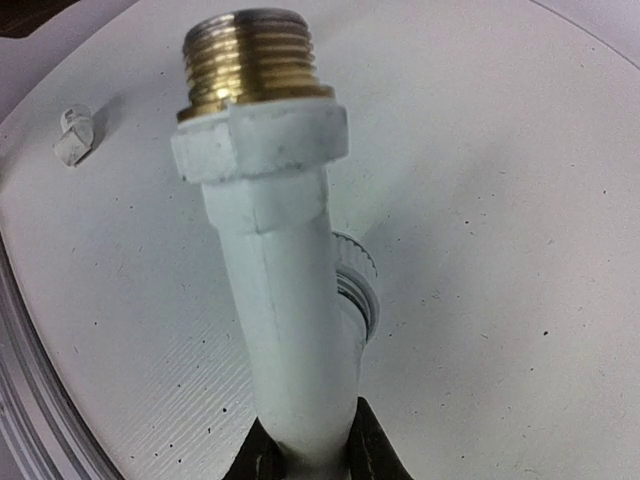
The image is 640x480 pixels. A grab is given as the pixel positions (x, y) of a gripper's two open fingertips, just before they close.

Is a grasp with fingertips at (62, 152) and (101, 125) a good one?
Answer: Yes

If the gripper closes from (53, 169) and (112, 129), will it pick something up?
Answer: Yes

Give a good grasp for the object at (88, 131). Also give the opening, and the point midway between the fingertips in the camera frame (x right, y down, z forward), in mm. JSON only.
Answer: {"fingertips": [[57, 165], [103, 113]], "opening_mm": 77, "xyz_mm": [-257, -112, 310]}

